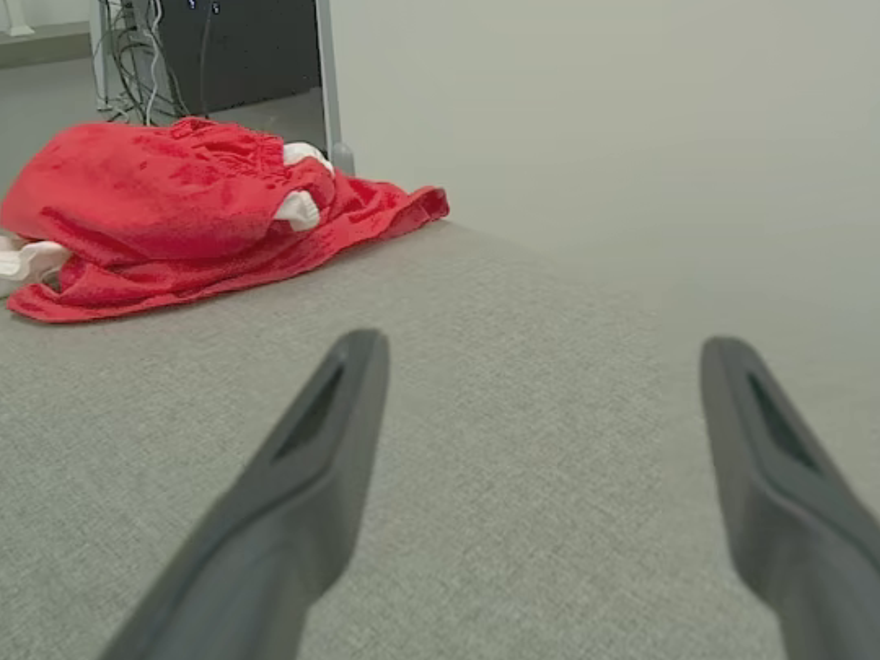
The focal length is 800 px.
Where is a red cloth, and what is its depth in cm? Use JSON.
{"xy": [155, 198], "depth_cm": 41.8}
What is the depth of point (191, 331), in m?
0.401
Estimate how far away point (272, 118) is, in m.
1.882
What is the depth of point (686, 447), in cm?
32.8
